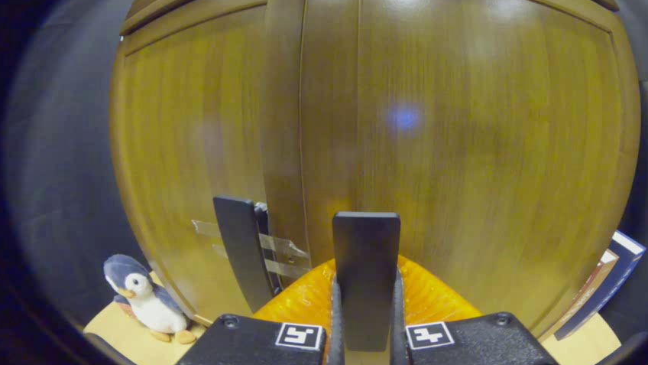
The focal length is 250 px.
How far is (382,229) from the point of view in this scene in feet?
0.359

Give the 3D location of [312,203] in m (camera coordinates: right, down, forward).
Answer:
(-0.007, 0.015, 0.155)

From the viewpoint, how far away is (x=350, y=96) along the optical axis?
0.425ft

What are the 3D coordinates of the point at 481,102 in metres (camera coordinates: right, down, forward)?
(0.088, -0.051, 0.111)

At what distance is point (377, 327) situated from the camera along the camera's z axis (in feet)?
0.405

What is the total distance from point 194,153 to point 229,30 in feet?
0.380

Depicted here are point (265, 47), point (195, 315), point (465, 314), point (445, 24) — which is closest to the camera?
point (465, 314)

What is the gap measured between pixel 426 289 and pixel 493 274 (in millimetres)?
98

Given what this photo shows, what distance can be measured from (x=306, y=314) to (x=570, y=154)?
192 millimetres

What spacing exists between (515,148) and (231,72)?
0.665 ft

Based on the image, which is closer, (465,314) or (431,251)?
(465,314)

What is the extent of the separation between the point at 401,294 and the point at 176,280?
34.0cm

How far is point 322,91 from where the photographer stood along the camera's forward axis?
131 millimetres

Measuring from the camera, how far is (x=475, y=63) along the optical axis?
0.341 feet

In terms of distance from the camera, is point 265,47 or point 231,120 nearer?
point 265,47

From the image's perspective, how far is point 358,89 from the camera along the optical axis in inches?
5.03

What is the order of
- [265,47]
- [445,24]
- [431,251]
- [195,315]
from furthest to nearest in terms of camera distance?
1. [195,315]
2. [431,251]
3. [265,47]
4. [445,24]

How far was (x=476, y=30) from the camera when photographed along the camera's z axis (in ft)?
0.315

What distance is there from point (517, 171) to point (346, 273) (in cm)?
12.4

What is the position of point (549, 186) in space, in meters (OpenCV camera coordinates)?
(0.149, 0.007, 0.112)

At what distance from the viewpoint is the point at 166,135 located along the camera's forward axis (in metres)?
0.191

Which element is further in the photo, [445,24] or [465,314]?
[445,24]

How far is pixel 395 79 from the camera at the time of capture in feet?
0.399
